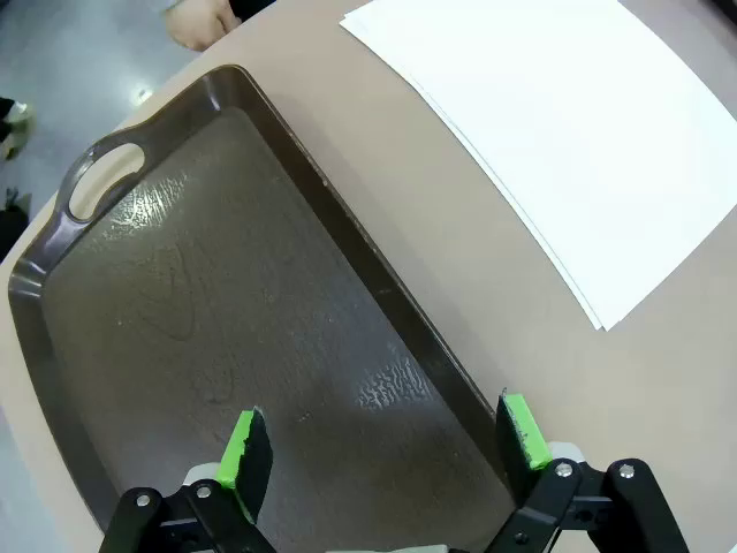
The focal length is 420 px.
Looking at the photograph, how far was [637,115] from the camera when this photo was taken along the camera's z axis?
24.1 centimetres

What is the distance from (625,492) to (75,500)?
0.392 metres

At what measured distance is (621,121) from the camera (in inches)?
9.52

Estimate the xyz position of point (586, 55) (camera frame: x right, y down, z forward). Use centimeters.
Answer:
(16.7, -17.0, 25.3)

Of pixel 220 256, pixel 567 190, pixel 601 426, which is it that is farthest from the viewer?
pixel 220 256

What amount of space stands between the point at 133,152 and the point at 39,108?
2133 millimetres

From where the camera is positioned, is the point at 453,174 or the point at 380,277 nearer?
the point at 380,277

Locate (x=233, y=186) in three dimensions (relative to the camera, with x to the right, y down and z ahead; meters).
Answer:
(-0.091, -0.064, 0.270)

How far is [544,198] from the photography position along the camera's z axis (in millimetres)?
243

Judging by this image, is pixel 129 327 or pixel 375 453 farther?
pixel 129 327

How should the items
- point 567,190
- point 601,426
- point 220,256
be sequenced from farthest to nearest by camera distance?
point 220,256, point 567,190, point 601,426

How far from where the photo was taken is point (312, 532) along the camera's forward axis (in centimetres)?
22.7

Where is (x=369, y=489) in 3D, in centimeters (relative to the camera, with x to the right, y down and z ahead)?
(0.2, 12.5, 22.7)

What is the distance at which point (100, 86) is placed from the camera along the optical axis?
1.472m

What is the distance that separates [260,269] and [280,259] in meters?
0.014

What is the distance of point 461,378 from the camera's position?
0.212 meters

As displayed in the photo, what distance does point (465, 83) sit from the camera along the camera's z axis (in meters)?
0.263

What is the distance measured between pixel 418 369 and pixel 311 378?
64 millimetres

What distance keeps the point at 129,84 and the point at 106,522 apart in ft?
5.814

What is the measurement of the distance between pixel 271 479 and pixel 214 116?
25.7 cm

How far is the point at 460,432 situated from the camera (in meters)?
0.223

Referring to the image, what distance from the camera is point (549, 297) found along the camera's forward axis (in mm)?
234
